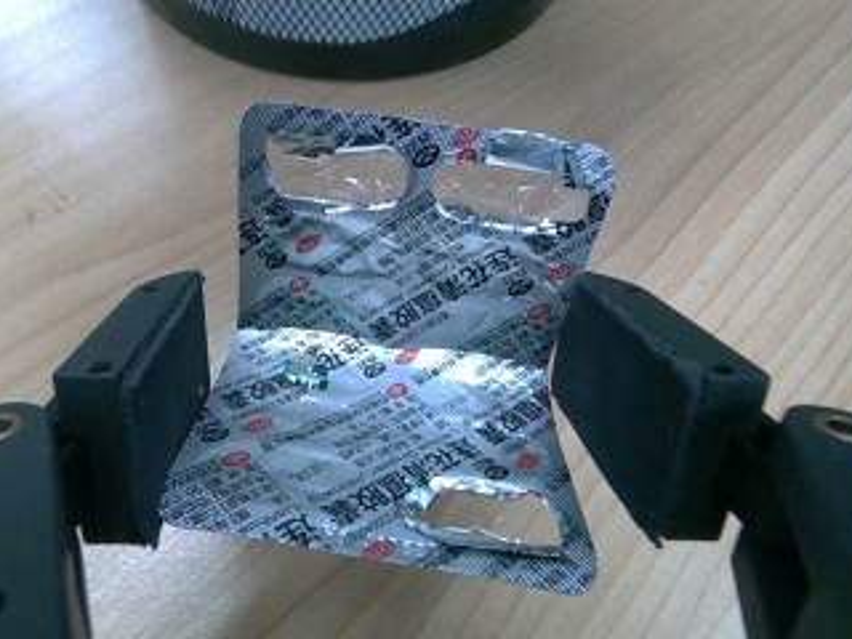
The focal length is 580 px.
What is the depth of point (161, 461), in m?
0.086
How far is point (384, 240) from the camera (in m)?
0.109
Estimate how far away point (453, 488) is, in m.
0.092
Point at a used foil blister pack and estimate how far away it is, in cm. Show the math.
Pixel: (379, 400)
Edge pixels: (375, 557), (448, 127)
Apparent size = √((448 - 375)² + (557 - 127)²) = 436 px
Real size ≈ 7.2 cm
Depth = focal length · real size / apparent size = 580 · 7.2 / 436 = 9.6 cm
